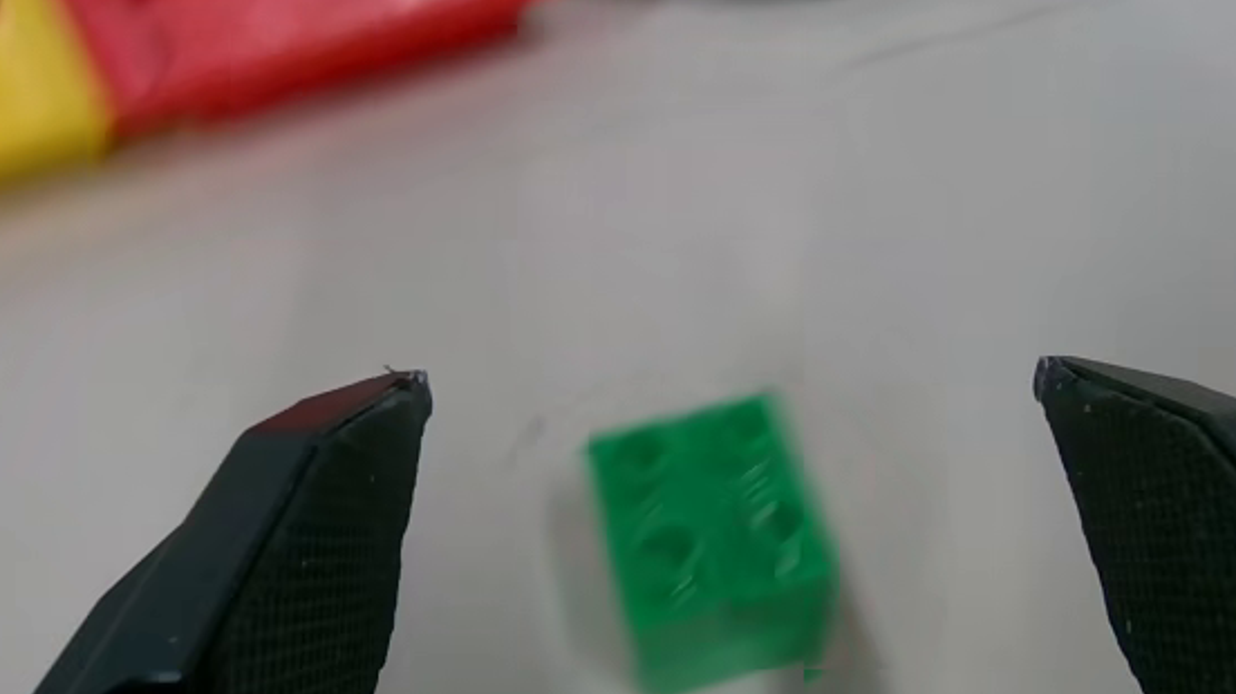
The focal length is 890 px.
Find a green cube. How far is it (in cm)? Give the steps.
Position in the image: (710, 536)
Edge pixels: (684, 413), (747, 672)
Apparent span = sqrt((747 - 684)^2 + (672 - 413)^2) = 267 px
Actual span: about 4.6 cm
Depth = focal length * actual span / apparent span = 890 * 4.6 / 267 = 15.3 cm
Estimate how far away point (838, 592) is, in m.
0.164
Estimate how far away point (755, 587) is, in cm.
13.4
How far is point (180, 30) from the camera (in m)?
0.243
